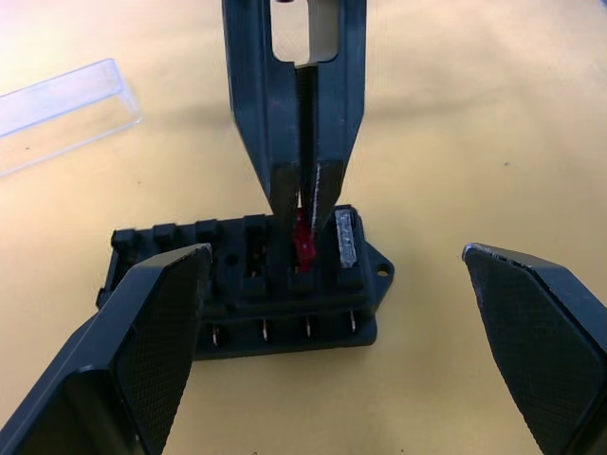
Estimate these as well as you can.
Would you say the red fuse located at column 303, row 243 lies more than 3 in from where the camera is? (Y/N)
Y
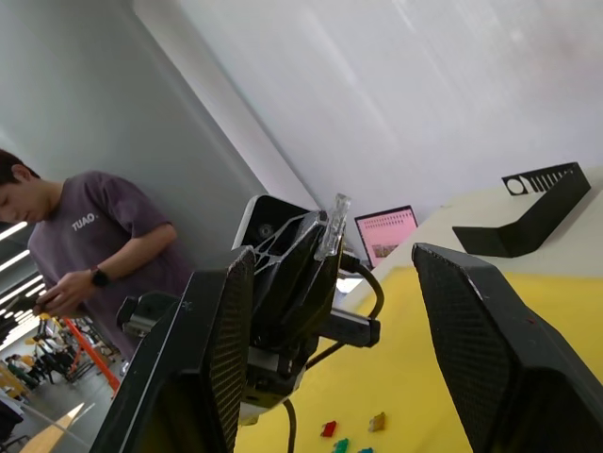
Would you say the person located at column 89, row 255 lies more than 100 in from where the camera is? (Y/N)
N
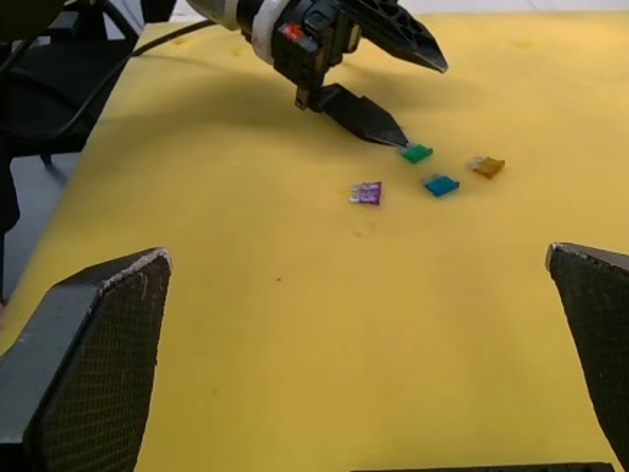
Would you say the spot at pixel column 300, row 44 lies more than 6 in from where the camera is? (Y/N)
Y
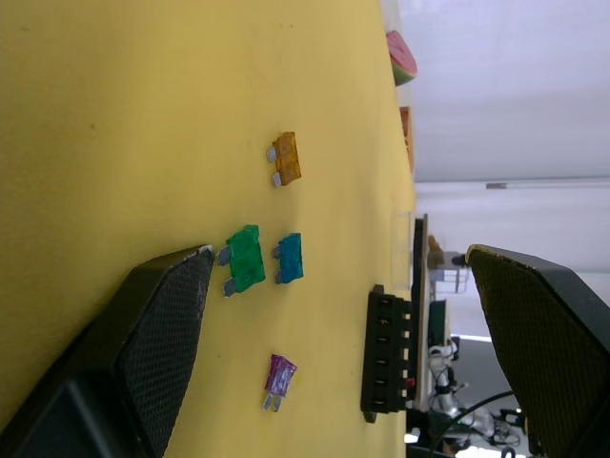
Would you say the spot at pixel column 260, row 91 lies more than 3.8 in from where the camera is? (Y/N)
Y
